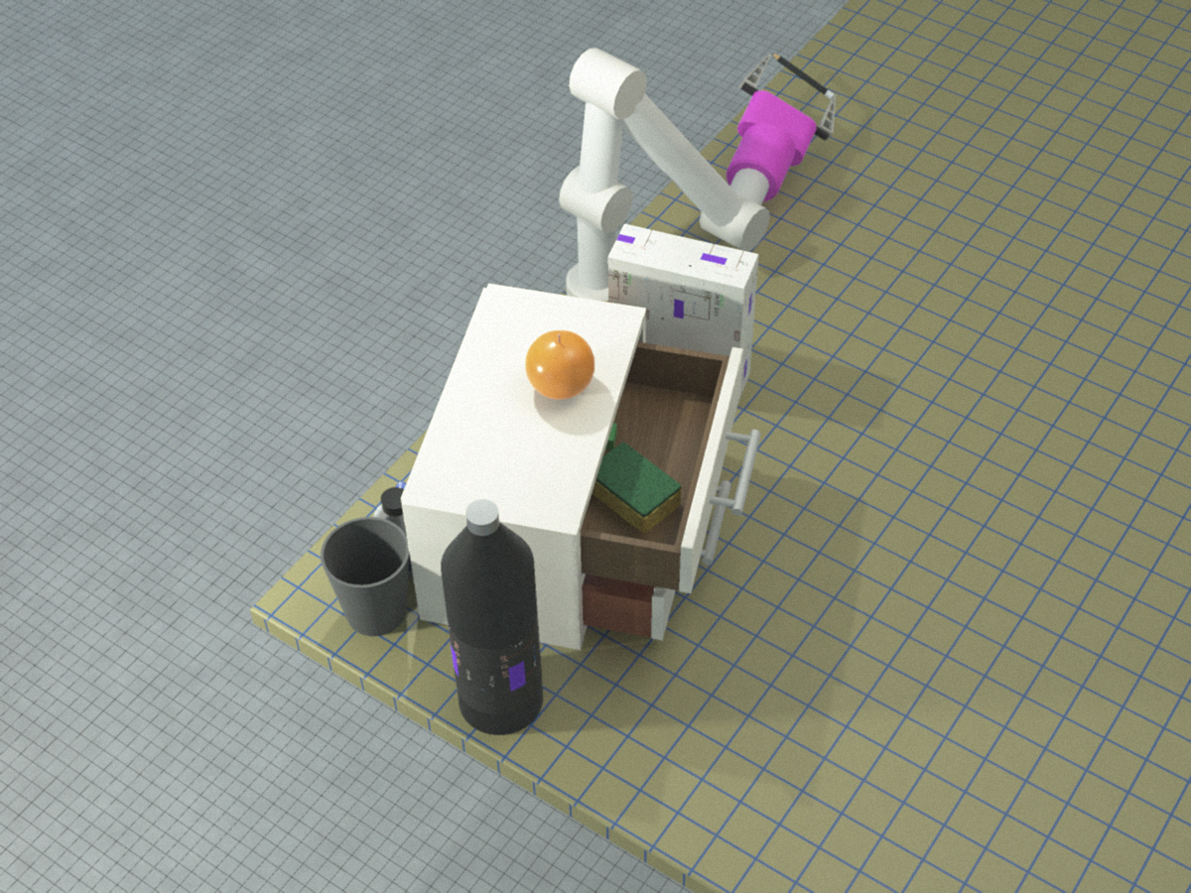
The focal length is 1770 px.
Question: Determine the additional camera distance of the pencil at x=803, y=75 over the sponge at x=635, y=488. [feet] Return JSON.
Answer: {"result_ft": 1.7}

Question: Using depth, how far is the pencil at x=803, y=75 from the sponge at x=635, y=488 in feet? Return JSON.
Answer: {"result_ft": 2.6}

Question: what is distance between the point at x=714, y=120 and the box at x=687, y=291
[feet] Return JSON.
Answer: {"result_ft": 5.9}

